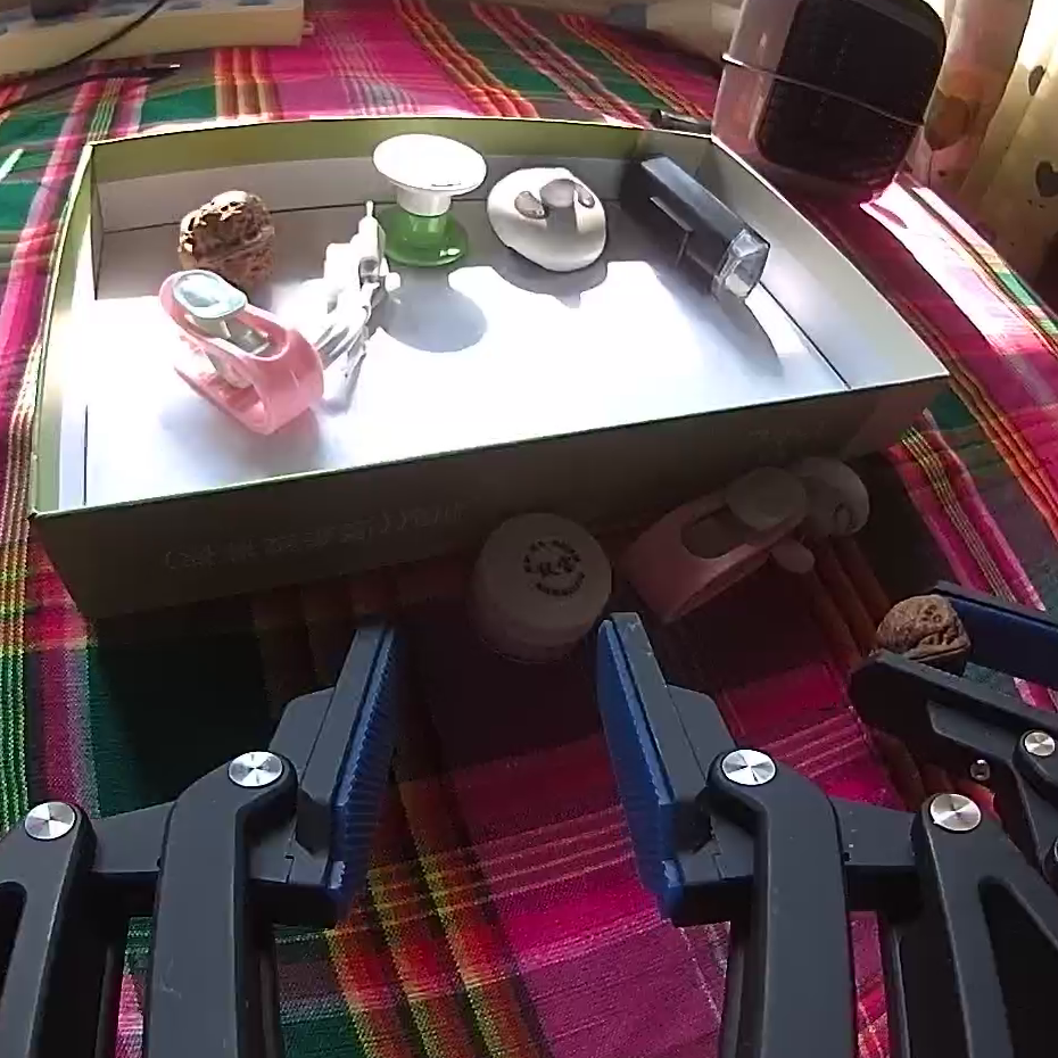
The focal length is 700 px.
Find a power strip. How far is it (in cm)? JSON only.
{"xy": [233, 23], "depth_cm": 32.4}
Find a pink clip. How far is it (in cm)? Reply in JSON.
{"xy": [710, 544], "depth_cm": 14.7}
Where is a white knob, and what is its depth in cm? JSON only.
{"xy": [836, 498], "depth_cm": 16.4}
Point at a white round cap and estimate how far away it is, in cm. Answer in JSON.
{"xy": [544, 579], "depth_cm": 13.4}
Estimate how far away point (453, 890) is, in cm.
10.9
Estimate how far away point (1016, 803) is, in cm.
9.0
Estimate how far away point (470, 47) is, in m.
0.395
